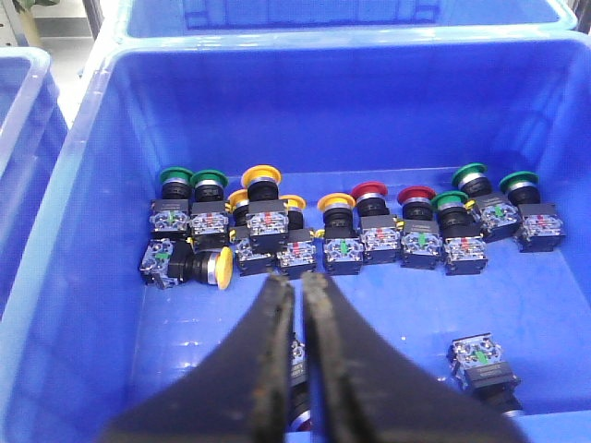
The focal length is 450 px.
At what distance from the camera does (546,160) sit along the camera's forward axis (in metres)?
0.46

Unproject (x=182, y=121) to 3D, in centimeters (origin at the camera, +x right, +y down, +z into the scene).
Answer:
(-10.8, -7.7, 43.3)

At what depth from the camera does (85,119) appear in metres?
0.32

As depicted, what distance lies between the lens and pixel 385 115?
44.6 cm

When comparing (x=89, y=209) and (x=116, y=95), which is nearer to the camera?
(x=89, y=209)

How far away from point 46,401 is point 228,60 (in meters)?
0.28

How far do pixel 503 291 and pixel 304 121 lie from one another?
0.24m

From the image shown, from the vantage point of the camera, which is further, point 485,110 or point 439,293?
point 485,110

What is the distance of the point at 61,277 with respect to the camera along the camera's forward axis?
26.2 centimetres

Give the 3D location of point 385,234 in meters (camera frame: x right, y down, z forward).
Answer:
(0.083, 0.030, 0.424)

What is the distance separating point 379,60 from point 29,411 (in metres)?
0.35

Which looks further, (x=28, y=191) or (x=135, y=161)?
(x=135, y=161)

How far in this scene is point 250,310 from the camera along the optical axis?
0.09 metres

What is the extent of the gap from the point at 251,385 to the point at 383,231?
1.215 ft

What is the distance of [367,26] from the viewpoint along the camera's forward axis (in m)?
0.70

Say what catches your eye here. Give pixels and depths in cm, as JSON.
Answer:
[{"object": "blue crate", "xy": [83, 185], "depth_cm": 30.0}]

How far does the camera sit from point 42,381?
23.5 cm

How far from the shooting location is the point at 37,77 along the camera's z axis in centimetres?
35.6
